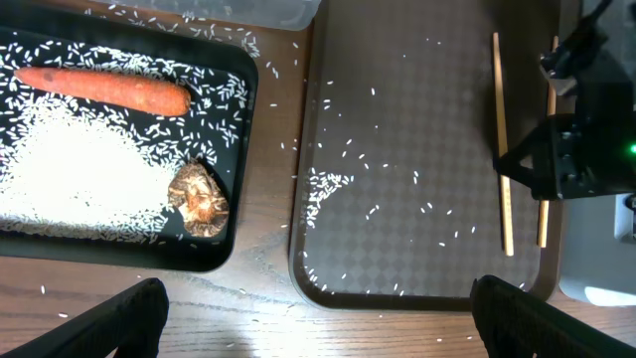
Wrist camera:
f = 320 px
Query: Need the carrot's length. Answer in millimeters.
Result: 138 mm
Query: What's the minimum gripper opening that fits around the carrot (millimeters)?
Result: 23 mm
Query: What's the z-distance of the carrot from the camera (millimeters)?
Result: 261 mm
